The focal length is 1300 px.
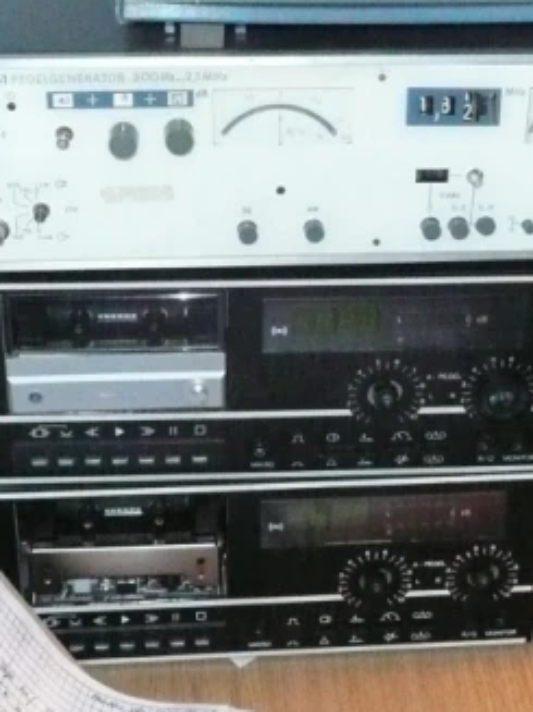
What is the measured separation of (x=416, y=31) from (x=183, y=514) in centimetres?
42

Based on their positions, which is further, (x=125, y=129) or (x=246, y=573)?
(x=246, y=573)

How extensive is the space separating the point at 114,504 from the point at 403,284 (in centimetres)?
29

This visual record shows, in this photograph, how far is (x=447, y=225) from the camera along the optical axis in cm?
94

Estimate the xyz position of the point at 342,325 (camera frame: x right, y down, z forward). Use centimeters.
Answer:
(6, -2, 97)

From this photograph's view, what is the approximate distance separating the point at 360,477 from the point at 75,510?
22cm

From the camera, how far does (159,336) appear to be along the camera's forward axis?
3.20 feet

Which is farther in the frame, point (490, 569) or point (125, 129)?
point (490, 569)

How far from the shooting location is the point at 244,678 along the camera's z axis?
1091 millimetres

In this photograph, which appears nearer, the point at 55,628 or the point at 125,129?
the point at 125,129

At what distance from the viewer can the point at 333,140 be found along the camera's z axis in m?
0.90

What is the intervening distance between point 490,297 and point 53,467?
1.16 ft

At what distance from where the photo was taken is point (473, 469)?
3.38 ft

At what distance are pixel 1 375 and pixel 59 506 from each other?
0.13 metres

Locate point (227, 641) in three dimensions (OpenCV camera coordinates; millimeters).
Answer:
(-31, 227, 1090)

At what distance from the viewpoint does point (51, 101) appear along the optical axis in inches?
34.3

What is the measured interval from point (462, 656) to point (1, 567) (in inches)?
15.1

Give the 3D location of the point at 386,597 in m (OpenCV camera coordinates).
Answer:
(0.10, 0.19, 1.08)

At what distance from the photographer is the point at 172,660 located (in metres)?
1.10

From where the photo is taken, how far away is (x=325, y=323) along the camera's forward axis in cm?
97

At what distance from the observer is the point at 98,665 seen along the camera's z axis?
109cm
